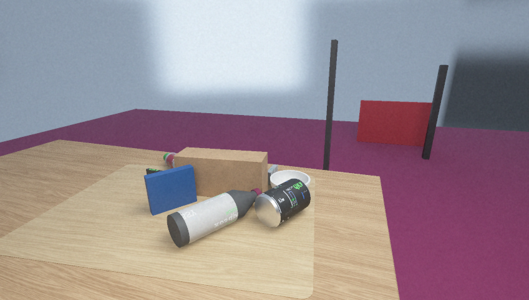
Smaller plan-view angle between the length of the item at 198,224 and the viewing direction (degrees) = 49
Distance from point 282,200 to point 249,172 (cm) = 13
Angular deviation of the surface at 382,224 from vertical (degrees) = 90
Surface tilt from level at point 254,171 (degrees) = 90
